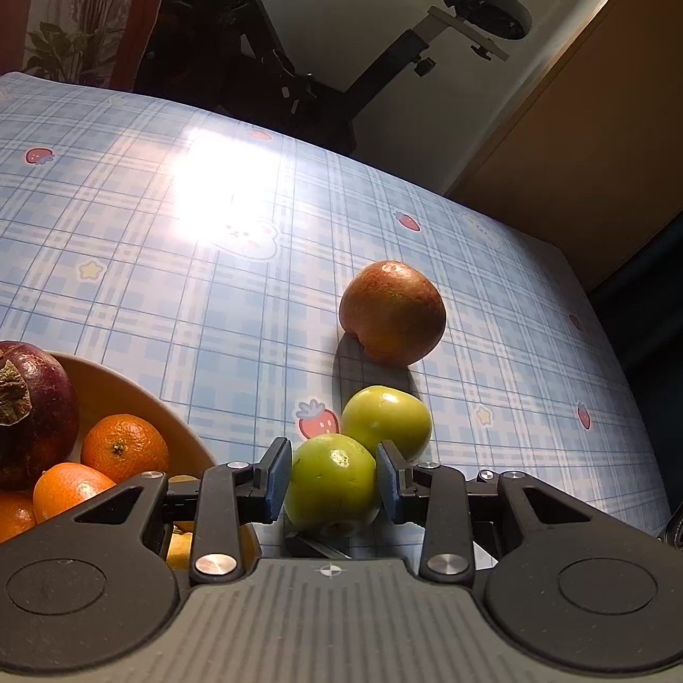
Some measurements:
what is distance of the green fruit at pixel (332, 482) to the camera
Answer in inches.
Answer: 5.6 inches
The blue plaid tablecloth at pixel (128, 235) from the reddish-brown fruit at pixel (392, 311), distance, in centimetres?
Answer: 17.3 centimetres
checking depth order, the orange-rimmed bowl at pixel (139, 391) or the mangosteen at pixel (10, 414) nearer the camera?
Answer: the mangosteen
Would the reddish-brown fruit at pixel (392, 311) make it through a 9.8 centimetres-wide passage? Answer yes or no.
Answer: yes
